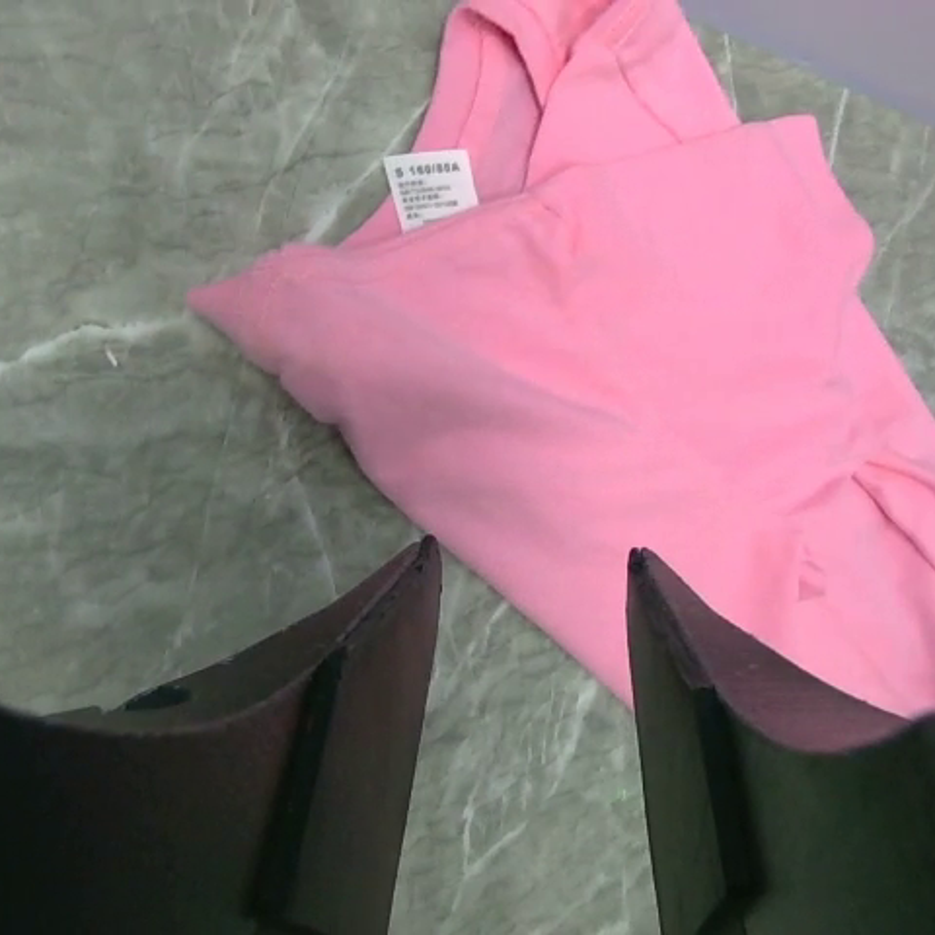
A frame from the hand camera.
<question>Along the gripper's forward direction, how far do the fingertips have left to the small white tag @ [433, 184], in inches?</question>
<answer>6.4 in or so.</answer>
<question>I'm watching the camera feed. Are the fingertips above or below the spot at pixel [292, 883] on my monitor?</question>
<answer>In the image, the fingertips are above the spot at pixel [292, 883].</answer>
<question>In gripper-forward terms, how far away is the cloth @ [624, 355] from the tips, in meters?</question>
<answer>0.155 m.</answer>
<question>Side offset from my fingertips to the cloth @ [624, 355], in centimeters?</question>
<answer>Approximately 2.9 cm to the right.</answer>
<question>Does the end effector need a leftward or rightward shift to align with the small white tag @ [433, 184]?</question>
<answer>Left, I think.</answer>
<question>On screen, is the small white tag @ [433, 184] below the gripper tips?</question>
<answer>No.</answer>
